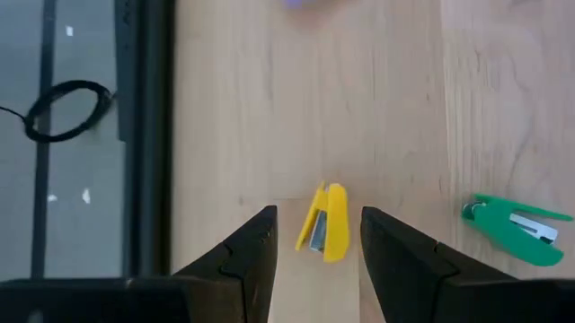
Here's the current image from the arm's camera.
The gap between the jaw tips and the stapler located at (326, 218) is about 31 millimetres.
